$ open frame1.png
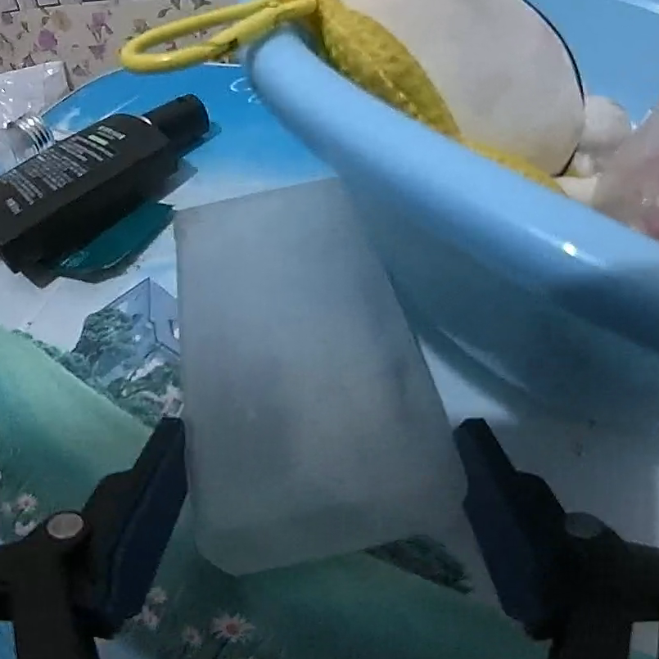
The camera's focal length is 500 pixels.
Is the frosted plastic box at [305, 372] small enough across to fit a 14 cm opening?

Yes

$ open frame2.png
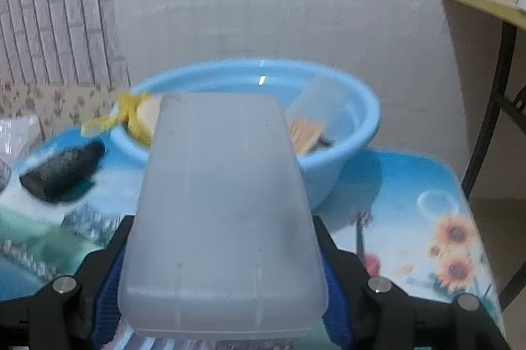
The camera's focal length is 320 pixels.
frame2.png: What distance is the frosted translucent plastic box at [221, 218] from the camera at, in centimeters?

9.8 cm, roughly.

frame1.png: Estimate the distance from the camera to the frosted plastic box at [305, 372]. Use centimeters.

It's 11.7 cm away.

